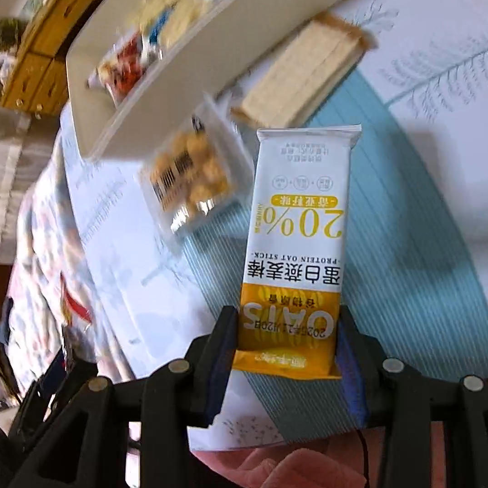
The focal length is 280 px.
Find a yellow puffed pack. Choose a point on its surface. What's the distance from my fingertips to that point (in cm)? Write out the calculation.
Where the fingertips would meet: at (287, 317), depth ≈ 12.9 cm
Yellow puffed pack: at (295, 252), depth ≈ 11.1 cm
Ahead = object depth - fingertip depth = 11.1 - 12.9 = -1.8 cm
Right of the fingertips ≈ 0.3 cm
Down from the fingertips ≈ -3.2 cm
Distance = sqrt(ahead^2 + right^2 + down^2) = sqrt((-1.8)^2 + 0.3^2 + (-3.2)^2) = 3.7 cm
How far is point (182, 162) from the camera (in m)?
0.185
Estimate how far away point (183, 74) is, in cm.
16.7
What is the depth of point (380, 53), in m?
0.169
